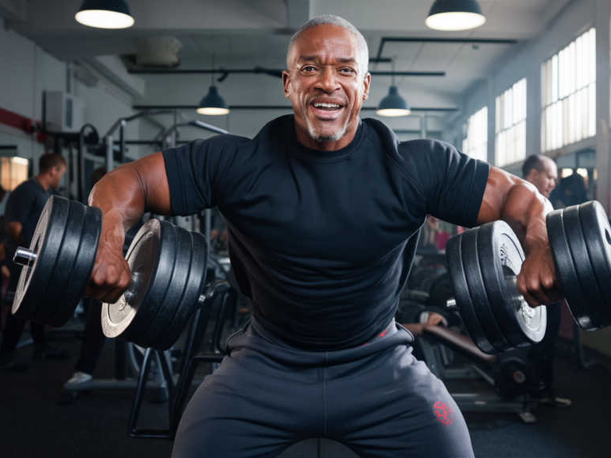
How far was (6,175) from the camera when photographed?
5463 mm

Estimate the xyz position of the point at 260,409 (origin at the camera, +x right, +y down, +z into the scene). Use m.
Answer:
(-0.09, 0.34, 1.11)

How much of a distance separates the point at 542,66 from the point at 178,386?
534cm

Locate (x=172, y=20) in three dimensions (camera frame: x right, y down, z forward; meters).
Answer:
(-1.28, -2.01, 5.62)

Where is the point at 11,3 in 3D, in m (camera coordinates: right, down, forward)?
(-2.67, -2.05, 5.37)

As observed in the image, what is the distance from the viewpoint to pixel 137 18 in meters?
5.61

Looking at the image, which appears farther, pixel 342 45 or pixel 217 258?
pixel 217 258

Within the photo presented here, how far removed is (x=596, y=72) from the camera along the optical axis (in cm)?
454

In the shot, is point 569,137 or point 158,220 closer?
point 158,220

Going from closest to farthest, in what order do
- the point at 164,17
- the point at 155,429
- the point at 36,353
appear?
1. the point at 155,429
2. the point at 36,353
3. the point at 164,17

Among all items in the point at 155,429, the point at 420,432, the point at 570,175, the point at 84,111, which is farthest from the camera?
the point at 84,111

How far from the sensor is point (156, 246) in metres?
1.11

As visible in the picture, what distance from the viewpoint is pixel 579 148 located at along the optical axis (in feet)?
16.0

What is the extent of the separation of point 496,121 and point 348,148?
24.4 feet

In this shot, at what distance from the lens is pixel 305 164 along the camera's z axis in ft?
3.88

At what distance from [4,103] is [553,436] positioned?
5386mm

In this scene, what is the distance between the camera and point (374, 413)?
111cm

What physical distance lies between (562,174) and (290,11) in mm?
2901

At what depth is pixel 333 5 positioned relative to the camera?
5459 millimetres

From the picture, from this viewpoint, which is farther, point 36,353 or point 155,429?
point 36,353

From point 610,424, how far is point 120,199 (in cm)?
249

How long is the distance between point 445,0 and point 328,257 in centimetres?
305

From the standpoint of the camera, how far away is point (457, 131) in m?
10.7
